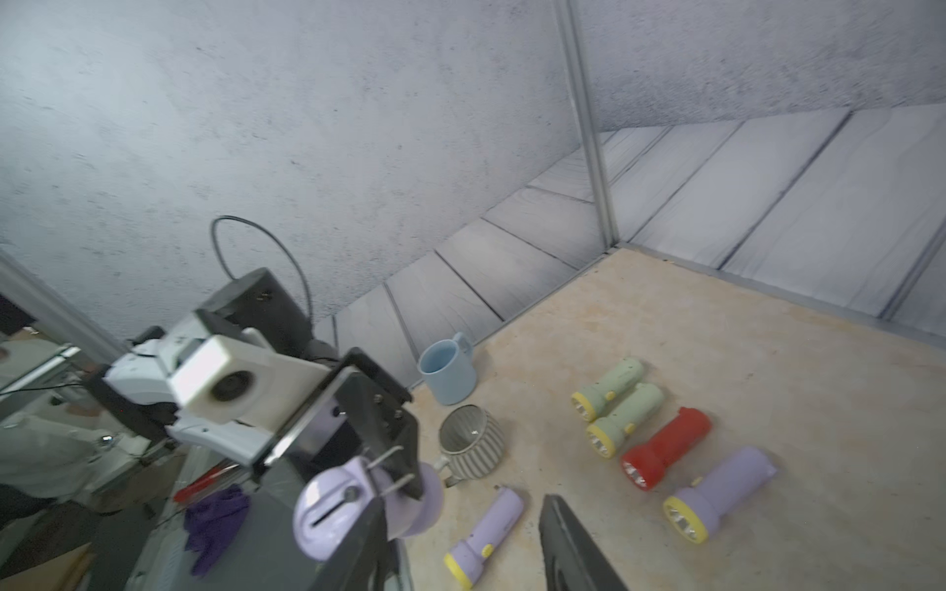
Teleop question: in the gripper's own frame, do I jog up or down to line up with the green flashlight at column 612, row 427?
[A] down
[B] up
[A] down
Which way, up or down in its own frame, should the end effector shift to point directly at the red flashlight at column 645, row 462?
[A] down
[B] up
[A] down
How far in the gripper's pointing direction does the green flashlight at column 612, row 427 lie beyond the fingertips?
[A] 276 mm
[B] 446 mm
[A] 276 mm
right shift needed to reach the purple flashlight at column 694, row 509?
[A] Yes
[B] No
[A] Yes
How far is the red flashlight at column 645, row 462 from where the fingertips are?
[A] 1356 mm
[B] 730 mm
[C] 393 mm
[C] 393 mm
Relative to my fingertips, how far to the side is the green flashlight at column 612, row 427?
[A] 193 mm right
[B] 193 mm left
[A] 193 mm right
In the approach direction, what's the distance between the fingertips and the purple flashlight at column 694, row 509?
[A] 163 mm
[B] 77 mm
[A] 163 mm
